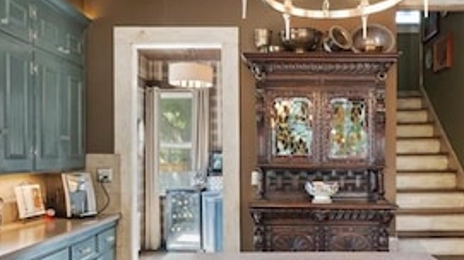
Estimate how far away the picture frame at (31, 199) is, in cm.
382.2
